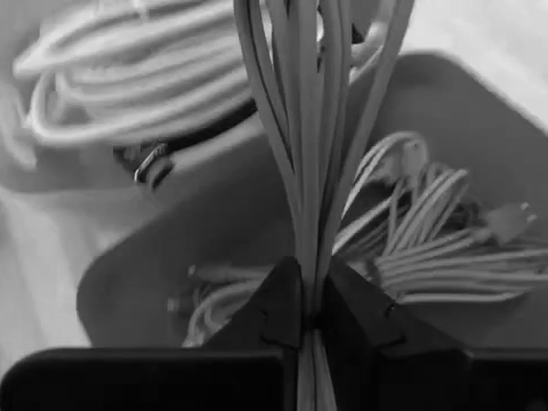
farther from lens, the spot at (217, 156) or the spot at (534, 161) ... The spot at (534, 161)
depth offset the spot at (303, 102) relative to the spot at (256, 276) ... -9.6cm
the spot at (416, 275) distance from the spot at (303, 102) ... 11.8cm
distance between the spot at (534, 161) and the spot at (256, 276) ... 16.3cm
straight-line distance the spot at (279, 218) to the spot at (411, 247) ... 6.9cm
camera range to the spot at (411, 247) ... 17.7cm
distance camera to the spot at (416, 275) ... 16.8cm
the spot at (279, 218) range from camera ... 20.3cm
